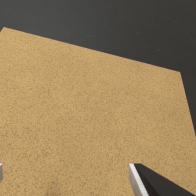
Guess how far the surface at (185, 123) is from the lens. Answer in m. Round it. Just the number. 0.20
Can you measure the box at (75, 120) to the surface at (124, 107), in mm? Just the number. 61
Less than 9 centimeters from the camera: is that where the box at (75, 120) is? No.
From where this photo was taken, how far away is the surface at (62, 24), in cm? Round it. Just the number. 28
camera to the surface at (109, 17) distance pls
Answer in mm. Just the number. 320
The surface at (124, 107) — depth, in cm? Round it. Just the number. 19
